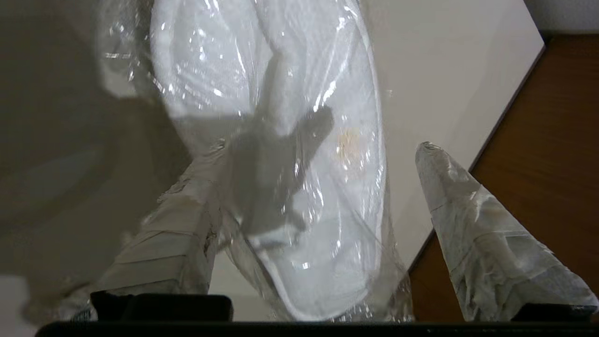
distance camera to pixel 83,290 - 0.329 meters
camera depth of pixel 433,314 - 0.316 meters
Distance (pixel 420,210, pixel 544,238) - 0.110 meters
